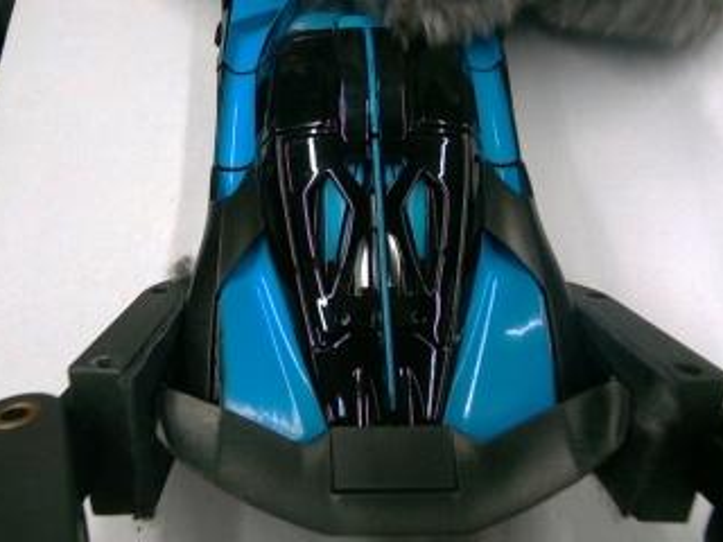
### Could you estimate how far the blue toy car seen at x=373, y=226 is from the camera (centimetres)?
Somewhere near 7.8 cm.

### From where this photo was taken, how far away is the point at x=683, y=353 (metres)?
I'd estimate 0.067 m.

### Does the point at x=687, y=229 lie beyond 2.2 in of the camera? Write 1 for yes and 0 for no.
1

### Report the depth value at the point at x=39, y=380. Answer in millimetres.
Depth: 95 mm.

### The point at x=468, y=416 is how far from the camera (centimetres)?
Around 6.8 cm.

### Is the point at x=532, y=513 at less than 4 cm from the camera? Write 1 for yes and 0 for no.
0

